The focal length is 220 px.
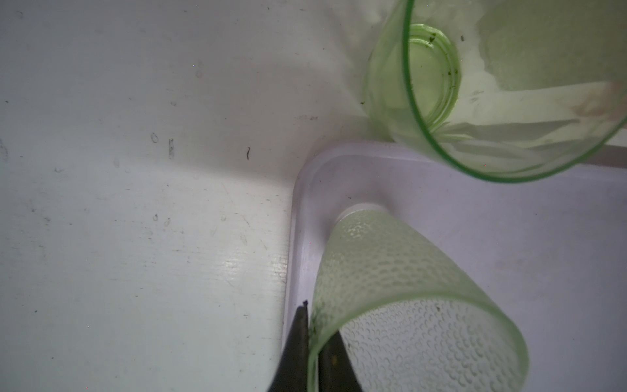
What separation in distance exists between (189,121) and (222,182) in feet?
0.123

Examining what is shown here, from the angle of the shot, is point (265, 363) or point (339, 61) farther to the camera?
point (265, 363)

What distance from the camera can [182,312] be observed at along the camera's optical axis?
0.161m

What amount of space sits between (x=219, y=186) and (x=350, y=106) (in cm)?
9.2

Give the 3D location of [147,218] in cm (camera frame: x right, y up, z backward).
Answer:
(-10.7, -1.7, -14.3)

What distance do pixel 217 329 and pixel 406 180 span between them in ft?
0.554

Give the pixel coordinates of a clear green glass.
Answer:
(441, 85)

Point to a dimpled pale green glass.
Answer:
(390, 271)

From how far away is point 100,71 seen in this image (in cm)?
12.1

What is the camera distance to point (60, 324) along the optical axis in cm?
16.0

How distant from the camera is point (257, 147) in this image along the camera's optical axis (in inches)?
5.29

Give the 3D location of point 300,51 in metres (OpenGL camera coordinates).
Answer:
(-0.007, 0.073, -0.123)

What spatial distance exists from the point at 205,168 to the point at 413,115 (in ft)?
0.396

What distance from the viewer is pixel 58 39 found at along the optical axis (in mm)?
117

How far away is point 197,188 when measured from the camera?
13.9 cm

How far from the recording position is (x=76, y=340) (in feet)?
0.538

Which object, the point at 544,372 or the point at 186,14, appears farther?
the point at 544,372

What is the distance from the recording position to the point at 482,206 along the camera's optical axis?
0.477ft

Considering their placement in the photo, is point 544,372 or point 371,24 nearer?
point 371,24
